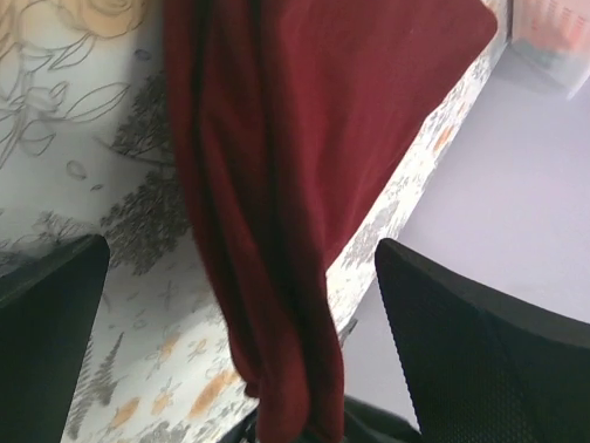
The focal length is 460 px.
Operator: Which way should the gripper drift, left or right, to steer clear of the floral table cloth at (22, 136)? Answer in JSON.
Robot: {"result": "right"}
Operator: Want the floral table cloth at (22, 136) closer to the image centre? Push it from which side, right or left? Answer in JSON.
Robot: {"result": "left"}
